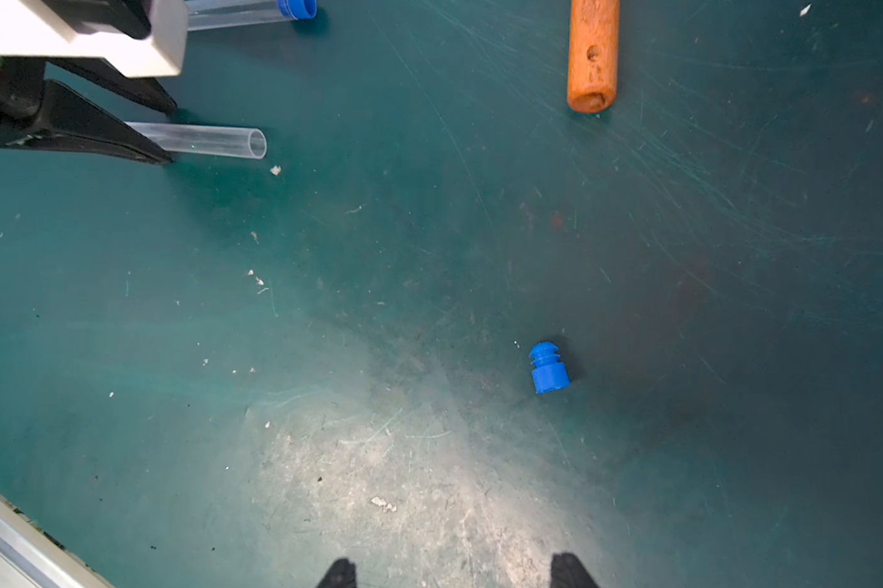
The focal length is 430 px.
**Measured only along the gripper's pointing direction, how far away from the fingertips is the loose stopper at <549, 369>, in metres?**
Approximately 0.106 metres.

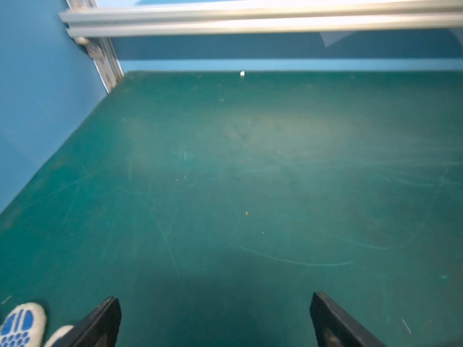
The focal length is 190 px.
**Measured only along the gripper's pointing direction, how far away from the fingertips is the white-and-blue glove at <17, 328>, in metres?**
Approximately 0.015 metres.

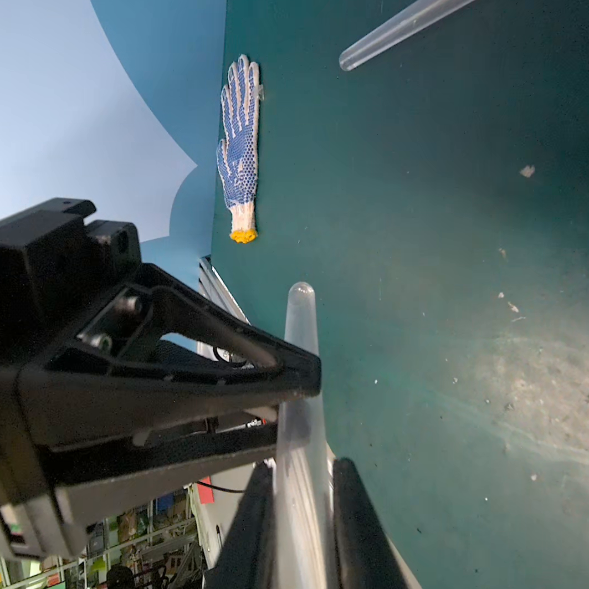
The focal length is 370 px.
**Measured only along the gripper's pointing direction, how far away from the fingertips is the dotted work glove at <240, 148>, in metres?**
Approximately 0.418 metres.

